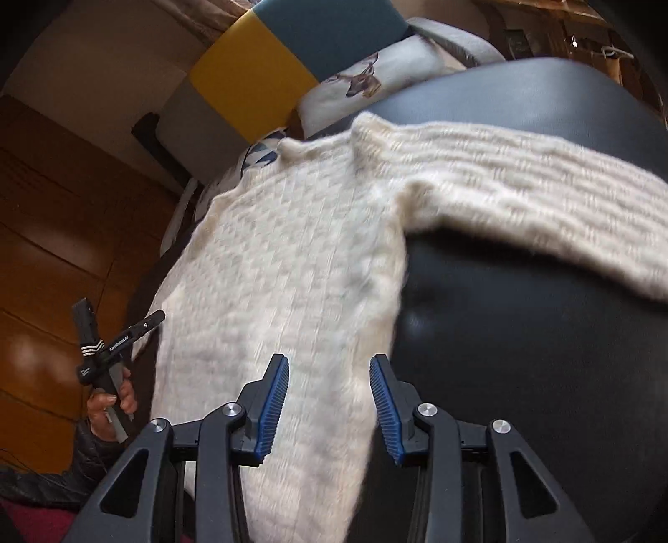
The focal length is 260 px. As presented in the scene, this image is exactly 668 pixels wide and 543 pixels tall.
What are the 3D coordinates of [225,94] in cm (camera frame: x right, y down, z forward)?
(-38.3, -73.1, 68.6)

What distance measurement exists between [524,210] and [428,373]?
0.128 meters

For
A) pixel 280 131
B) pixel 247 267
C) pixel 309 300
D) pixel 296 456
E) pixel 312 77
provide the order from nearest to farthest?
1. pixel 296 456
2. pixel 309 300
3. pixel 247 267
4. pixel 312 77
5. pixel 280 131

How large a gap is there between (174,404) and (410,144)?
44.7 centimetres

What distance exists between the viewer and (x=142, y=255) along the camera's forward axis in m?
1.199

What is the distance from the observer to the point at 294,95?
694 millimetres

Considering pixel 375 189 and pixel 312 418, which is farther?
pixel 375 189

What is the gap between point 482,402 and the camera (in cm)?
11.8

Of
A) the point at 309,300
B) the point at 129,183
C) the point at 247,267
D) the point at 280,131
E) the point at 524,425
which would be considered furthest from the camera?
the point at 129,183

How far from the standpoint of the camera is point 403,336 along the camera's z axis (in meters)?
0.165

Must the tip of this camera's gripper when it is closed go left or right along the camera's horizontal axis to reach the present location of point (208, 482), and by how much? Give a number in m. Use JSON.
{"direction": "left", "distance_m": 0.030}

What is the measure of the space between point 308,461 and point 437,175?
247 millimetres

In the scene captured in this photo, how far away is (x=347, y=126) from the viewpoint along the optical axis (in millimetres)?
318

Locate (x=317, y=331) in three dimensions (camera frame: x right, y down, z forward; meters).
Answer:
(-0.008, 0.031, 0.197)

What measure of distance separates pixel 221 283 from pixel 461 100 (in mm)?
386

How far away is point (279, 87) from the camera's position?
0.668m

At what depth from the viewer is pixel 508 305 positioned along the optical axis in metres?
0.129

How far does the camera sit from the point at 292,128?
804mm

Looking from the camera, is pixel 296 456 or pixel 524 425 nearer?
pixel 524 425

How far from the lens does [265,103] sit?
0.726 meters

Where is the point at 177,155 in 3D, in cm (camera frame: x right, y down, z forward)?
(-72.2, -64.7, 94.4)

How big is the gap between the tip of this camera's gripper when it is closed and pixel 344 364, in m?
0.046

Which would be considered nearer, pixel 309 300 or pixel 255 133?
pixel 309 300

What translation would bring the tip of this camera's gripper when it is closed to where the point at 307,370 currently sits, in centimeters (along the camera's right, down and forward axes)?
(-1.7, 2.4, 6.0)

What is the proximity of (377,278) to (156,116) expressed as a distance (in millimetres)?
1467

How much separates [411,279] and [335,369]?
8.4 cm

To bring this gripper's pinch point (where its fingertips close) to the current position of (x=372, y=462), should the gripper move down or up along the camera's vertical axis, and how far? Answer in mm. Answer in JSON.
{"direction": "down", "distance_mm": 76}
